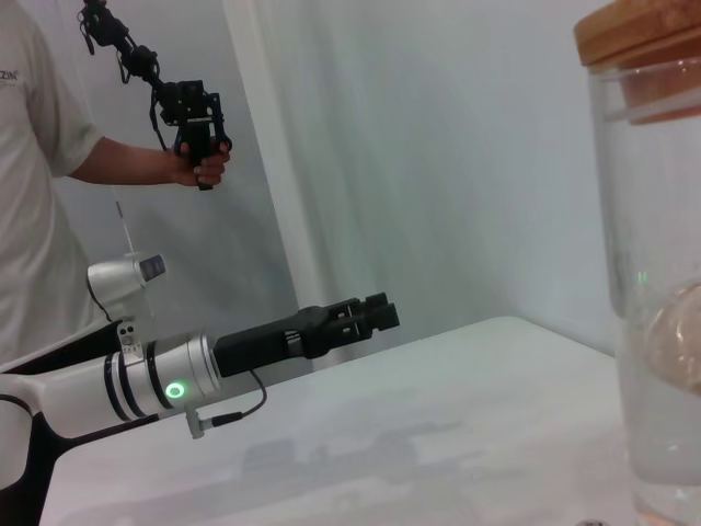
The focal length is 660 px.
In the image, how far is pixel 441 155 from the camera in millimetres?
875

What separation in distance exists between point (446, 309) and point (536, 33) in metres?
0.456

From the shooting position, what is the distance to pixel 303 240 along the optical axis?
5.131ft

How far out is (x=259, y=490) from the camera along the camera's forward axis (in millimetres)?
557

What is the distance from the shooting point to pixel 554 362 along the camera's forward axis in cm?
67.1

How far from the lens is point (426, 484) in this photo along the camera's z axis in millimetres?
513

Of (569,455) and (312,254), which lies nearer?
(569,455)

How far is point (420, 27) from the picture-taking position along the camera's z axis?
2.766 ft

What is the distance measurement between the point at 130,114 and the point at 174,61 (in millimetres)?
158

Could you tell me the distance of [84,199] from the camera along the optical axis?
1.591 m

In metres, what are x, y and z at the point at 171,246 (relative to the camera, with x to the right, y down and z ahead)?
(-0.457, -0.045, 1.630)

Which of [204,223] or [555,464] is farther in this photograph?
[204,223]

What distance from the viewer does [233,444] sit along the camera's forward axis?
0.641 m

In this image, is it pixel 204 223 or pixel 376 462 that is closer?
pixel 376 462

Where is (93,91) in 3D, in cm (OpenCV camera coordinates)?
(-60.4, -39.6, 153.2)

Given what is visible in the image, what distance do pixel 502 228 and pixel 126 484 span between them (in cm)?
48.6

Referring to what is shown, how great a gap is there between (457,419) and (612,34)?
0.481 metres

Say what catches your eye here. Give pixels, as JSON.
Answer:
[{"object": "person", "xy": [44, 166]}]
